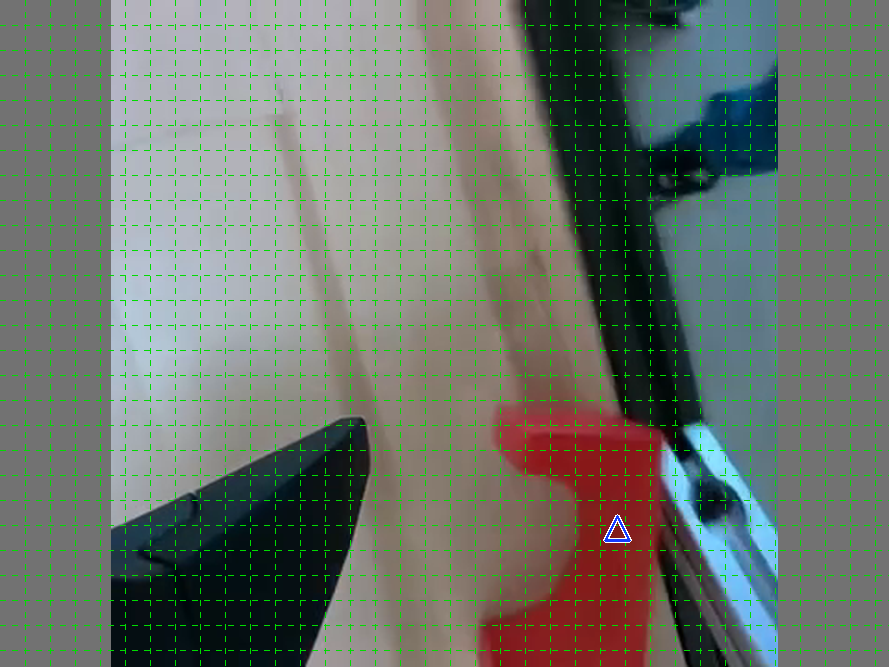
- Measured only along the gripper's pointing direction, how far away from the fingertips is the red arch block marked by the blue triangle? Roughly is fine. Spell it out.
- Two centimetres.
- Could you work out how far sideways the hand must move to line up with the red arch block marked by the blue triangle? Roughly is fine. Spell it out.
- Right by one centimetre.
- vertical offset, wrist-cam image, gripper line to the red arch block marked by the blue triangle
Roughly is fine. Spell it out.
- Down by four centimetres.
